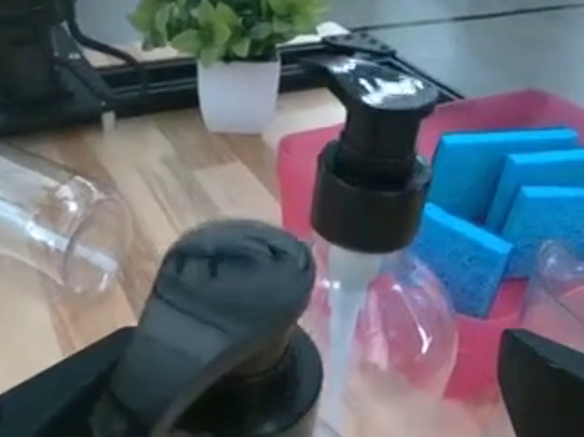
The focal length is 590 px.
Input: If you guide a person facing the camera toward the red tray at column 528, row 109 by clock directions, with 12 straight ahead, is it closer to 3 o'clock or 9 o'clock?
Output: 9 o'clock
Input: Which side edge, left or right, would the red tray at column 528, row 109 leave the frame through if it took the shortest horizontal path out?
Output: right
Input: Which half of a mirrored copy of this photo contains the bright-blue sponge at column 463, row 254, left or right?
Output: left
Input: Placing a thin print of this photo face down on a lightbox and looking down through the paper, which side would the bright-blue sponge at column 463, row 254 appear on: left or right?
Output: left
